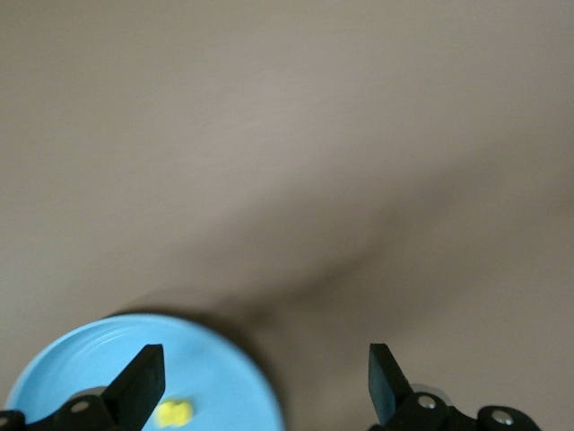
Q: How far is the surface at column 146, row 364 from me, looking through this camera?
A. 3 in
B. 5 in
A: B
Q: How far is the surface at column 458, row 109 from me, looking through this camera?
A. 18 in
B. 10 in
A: B
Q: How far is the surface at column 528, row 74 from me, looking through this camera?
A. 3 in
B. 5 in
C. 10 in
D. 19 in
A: C
